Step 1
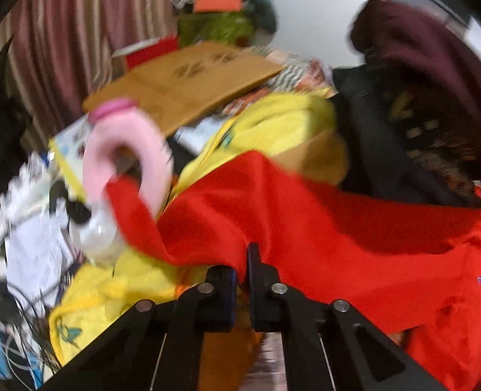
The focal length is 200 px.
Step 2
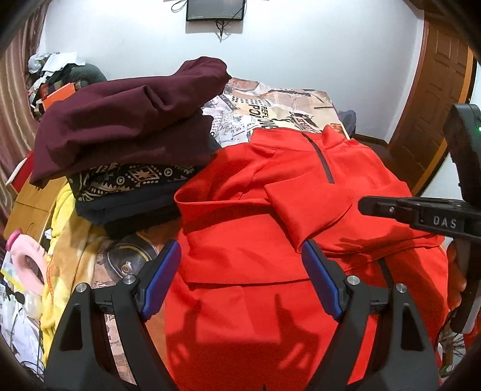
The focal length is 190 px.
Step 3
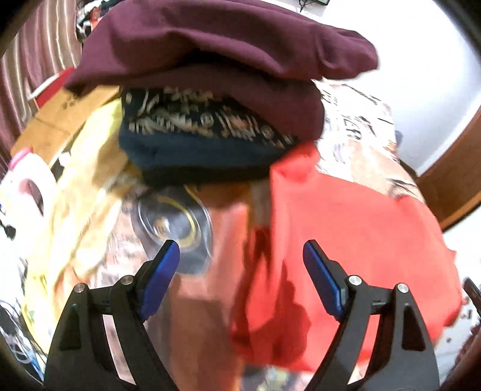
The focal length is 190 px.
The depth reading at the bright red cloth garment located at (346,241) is 19 cm.
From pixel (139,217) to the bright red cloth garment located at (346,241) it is 26 cm.
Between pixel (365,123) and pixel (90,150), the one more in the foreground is pixel (90,150).
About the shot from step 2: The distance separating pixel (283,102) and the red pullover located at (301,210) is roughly 57 cm.
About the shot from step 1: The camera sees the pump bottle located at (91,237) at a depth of 17 cm.
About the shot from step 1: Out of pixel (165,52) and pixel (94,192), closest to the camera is pixel (94,192).
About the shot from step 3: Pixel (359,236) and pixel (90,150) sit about 39 cm from each other.
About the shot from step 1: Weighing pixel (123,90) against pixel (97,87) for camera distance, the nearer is pixel (123,90).
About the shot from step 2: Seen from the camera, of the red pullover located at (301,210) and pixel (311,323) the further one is the red pullover located at (301,210).
